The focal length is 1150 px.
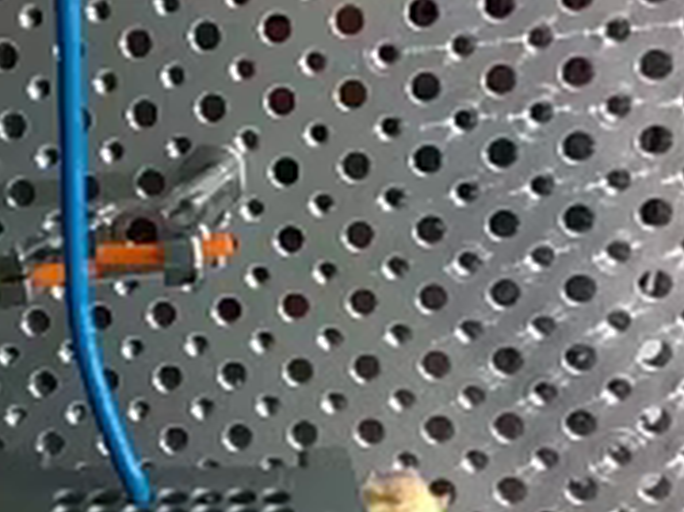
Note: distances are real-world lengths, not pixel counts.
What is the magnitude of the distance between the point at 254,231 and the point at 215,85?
1.63 inches

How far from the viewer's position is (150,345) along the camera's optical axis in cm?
33.0

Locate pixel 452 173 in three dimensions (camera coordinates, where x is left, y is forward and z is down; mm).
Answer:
(-29, 322, -22)

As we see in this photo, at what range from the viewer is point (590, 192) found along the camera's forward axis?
0.323 meters

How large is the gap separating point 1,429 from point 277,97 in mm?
128

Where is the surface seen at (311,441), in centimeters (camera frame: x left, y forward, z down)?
(0.9, 34.1, 5.5)

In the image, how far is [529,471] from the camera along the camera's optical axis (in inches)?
13.14

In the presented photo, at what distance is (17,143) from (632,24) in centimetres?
16.7

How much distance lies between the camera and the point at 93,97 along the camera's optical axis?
321 mm

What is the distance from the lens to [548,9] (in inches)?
12.45

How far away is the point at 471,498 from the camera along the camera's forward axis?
33.6 centimetres

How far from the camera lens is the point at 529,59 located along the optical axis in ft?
1.043

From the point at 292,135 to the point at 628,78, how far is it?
87mm

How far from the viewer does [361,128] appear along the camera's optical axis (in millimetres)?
321

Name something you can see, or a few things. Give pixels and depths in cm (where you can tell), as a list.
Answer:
- cable (66, 147)
- orange-marked clip (112, 261): 18.2 cm
